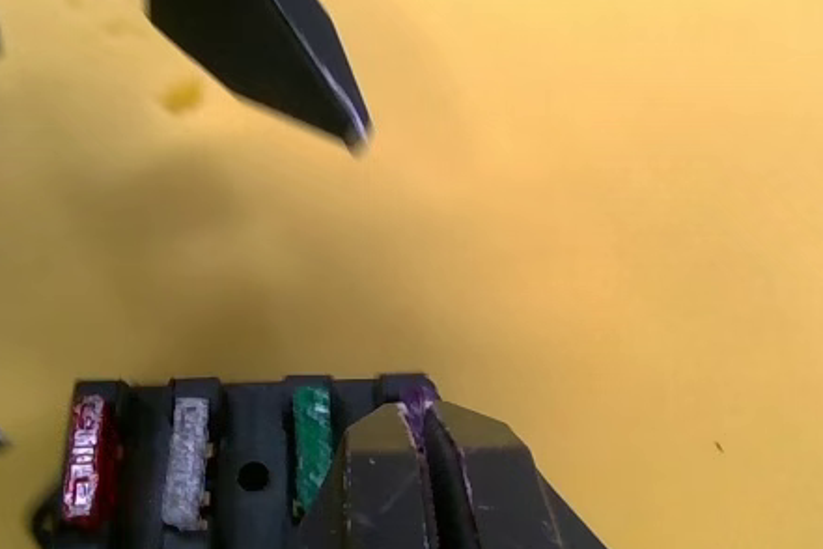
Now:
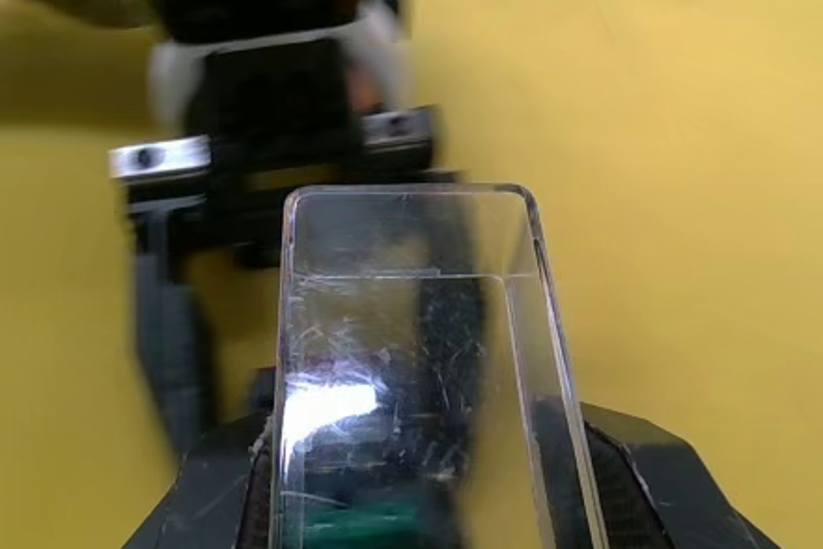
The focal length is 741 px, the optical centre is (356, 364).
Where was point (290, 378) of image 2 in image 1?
moved
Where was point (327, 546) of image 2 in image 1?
moved
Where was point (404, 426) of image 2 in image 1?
moved
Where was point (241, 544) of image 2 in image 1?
on the gripper
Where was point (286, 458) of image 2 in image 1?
moved
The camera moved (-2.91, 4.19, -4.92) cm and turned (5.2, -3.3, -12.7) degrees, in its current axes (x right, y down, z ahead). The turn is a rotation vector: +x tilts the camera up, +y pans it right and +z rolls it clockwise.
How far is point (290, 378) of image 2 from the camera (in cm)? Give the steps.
Match in image 1: it moved, so can't triangulate
Depth ~ 9.4 cm
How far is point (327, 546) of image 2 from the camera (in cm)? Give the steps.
Match in image 1: it moved, so can't triangulate
Depth ~ 7.8 cm
